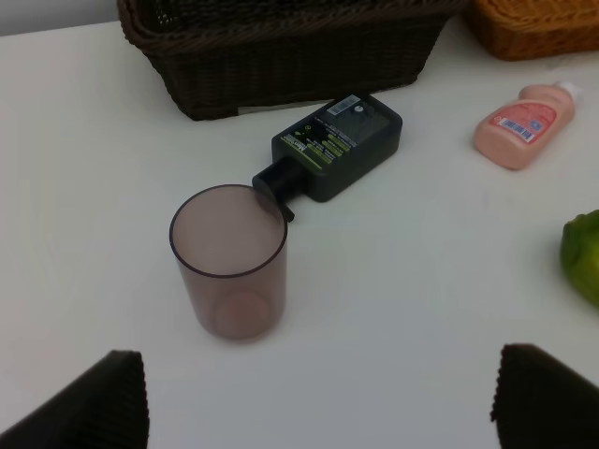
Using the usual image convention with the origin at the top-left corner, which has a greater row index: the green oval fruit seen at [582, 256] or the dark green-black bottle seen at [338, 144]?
the green oval fruit
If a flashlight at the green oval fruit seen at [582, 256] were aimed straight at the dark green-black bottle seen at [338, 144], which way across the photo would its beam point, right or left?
left
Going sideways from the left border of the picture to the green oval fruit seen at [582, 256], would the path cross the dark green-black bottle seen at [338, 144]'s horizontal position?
yes
